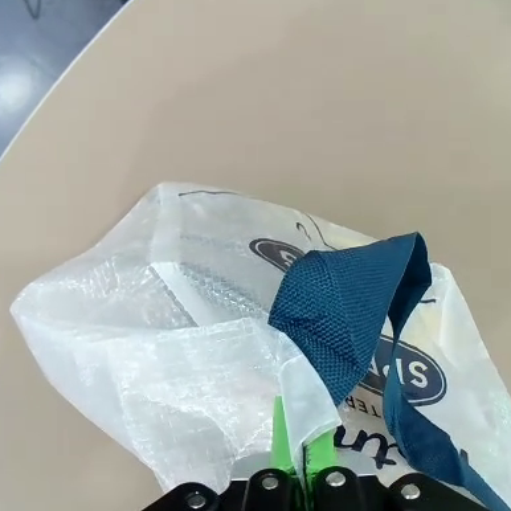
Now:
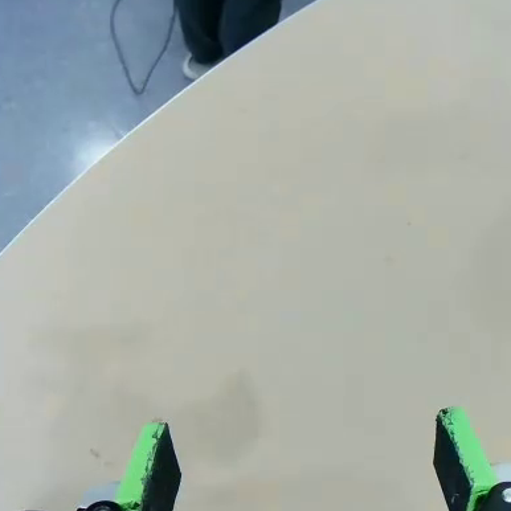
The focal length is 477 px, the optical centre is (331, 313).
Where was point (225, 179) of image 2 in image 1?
[200, 80]
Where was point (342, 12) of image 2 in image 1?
out of view
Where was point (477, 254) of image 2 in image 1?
[463, 129]
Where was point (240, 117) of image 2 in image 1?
[205, 12]
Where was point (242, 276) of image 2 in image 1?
[235, 180]
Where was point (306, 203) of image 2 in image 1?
[289, 94]
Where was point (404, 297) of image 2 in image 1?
[400, 179]
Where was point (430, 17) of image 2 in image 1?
out of view
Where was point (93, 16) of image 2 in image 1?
out of view
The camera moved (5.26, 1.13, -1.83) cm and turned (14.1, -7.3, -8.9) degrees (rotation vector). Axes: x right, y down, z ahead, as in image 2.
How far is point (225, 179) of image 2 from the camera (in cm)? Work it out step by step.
Same point in image 1: (200, 80)
Lens distortion: too large to triangulate
Estimated depth ≈ 36.4 cm
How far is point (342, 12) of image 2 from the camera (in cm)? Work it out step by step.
Same point in image 1: out of view, so can't triangulate
Estimated depth ≈ 39.2 cm
